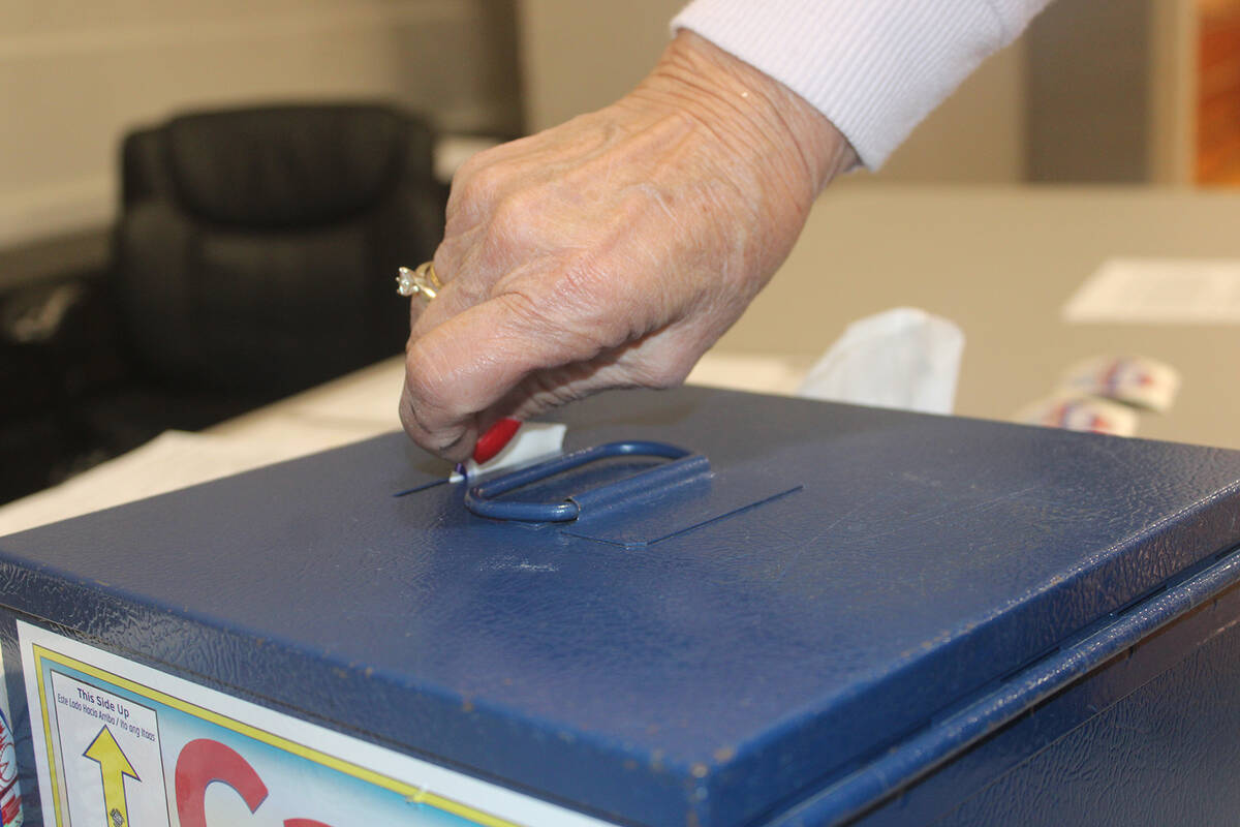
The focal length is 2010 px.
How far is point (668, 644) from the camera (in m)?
0.927
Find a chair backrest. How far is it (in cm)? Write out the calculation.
Pixel: (271, 241)
Edges: (122, 312), (432, 169)
Apparent size = sqrt((432 - 122)^2 + (312 - 169)^2) = 341 px
Physical size ≈ 50.0 cm
Distance = focal length * physical size / apparent size = 2010 * 50.0 / 341 = 294.7 cm
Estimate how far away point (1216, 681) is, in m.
1.090
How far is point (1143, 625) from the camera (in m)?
1.016
